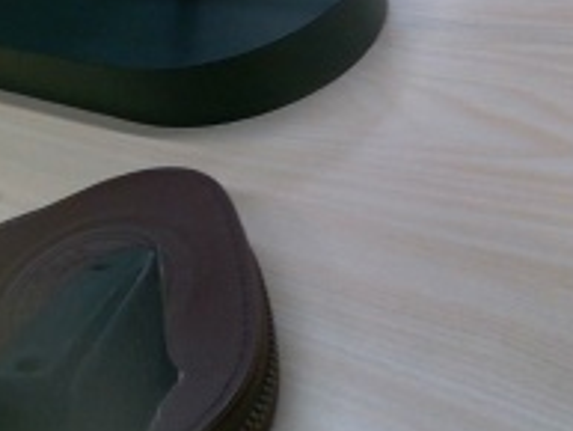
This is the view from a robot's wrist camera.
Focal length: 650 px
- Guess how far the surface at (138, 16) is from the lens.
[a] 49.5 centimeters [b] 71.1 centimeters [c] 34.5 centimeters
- [c] 34.5 centimeters
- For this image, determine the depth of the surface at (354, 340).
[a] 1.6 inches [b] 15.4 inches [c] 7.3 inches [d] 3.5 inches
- [c] 7.3 inches
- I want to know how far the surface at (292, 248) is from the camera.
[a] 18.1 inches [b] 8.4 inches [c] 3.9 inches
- [b] 8.4 inches
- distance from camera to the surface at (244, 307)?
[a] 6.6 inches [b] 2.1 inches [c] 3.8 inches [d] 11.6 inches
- [a] 6.6 inches
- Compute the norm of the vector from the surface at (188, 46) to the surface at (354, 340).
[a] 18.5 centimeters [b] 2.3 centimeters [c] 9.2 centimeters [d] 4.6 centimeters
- [a] 18.5 centimeters
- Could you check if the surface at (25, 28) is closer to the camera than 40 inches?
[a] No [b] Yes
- [b] Yes
